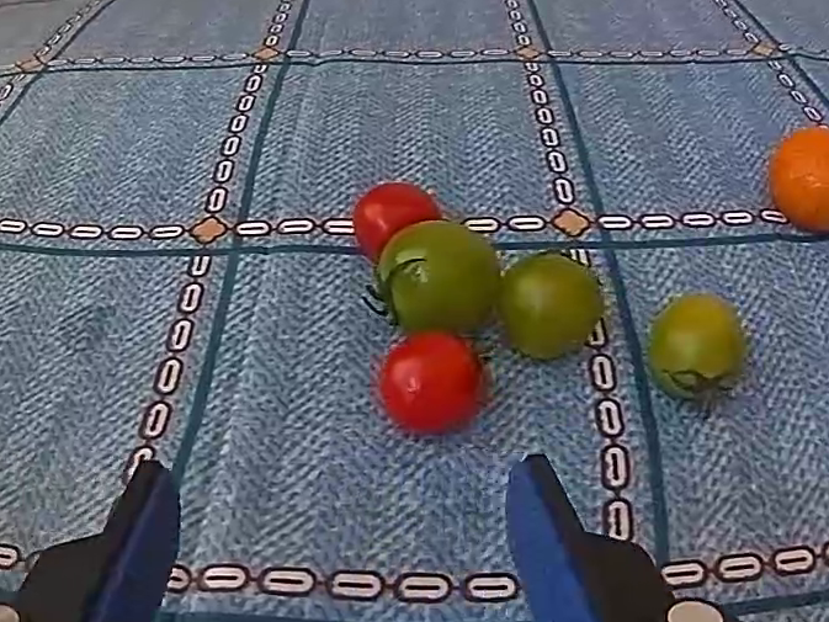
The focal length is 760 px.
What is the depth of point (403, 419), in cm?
19.1
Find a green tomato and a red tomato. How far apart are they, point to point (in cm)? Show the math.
Green tomato: pixel (551, 298), depth ≈ 20.1 cm
Red tomato: pixel (428, 377), depth ≈ 18.8 cm
Gap in the image plane ≈ 4.0 cm
Depth gap = 20.1 − 18.8 = 1.3 cm
Distance = √(gap in the image plane² + depth gap²) = √(4.0² + 1.3²) = 4.2 cm
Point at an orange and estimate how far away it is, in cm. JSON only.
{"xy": [818, 176], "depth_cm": 22.2}
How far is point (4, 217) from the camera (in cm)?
27.5
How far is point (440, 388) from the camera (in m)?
0.19
